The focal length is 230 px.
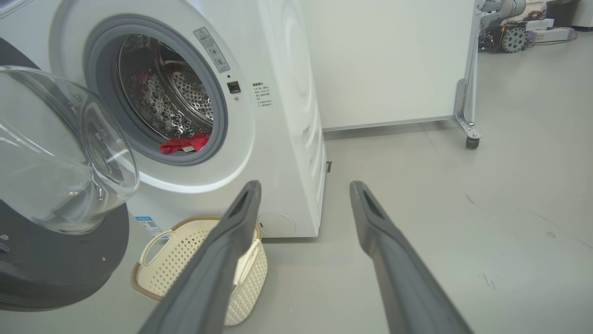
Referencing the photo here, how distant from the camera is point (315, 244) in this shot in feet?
2.21

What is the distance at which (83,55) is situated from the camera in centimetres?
45.3

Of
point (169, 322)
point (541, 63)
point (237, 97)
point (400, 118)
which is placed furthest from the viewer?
point (541, 63)

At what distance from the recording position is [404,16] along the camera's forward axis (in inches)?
30.84

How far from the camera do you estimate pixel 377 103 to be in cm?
99.3

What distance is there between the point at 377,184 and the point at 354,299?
439 mm

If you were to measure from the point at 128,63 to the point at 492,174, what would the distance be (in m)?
1.13

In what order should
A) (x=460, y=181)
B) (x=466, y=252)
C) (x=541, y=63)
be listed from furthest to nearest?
(x=541, y=63) > (x=460, y=181) > (x=466, y=252)

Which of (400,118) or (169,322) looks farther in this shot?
(400,118)

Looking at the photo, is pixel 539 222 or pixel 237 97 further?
pixel 539 222

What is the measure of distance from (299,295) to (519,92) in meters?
1.58

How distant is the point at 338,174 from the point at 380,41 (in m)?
0.52

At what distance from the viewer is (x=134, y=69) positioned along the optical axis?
575mm

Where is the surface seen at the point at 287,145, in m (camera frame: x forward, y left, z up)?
(0.486, 0.016, 0.082)

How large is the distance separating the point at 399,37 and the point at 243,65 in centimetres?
71.4

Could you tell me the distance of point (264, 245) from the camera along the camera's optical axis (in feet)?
2.34

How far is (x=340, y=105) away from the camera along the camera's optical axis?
102.3 centimetres

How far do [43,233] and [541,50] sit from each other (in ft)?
9.84

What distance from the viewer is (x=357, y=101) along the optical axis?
1001mm

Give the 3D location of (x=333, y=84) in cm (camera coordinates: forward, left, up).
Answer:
(97.1, -16.2, 42.1)

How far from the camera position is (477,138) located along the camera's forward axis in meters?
0.85

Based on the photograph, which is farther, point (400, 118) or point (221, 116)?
point (400, 118)

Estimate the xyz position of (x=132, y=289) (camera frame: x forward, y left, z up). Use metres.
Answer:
(0.670, 0.486, -0.317)
